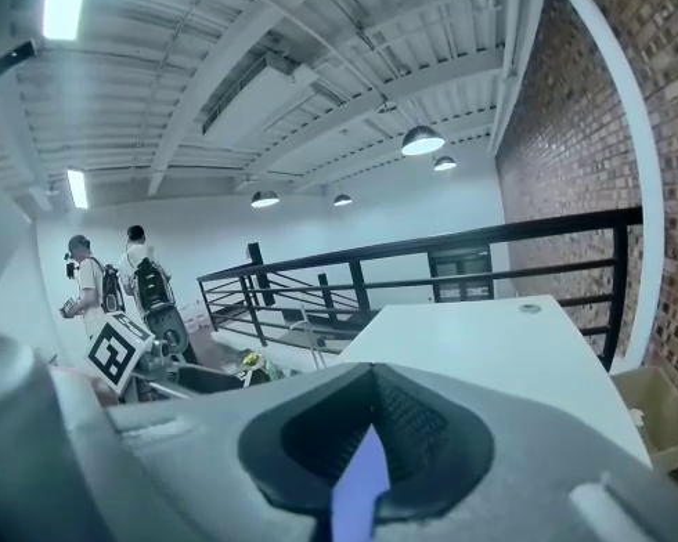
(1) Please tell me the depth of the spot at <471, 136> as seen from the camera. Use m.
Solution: 4.09 metres.
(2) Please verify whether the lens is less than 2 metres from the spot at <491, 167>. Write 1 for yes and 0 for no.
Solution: 0
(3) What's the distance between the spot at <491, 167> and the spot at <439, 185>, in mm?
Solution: 1537 millimetres.
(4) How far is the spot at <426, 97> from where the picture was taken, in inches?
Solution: 101 inches.
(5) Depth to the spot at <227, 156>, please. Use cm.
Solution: 352 centimetres.
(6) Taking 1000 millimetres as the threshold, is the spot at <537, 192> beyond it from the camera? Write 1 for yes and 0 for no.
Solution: 1
